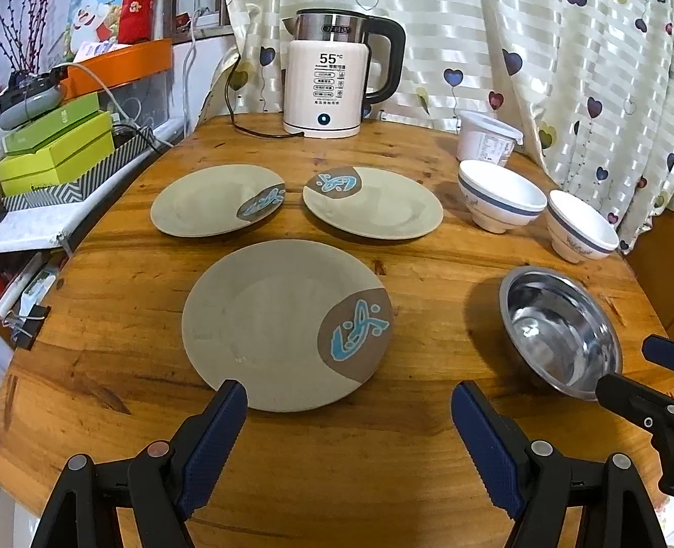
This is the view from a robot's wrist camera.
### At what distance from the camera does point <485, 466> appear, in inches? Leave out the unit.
2.9

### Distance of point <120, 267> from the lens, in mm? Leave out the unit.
249

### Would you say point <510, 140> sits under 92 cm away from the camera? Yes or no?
yes

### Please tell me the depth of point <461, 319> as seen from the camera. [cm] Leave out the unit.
23.5

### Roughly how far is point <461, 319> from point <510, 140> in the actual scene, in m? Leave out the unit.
0.365

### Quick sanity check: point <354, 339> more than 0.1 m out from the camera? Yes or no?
yes

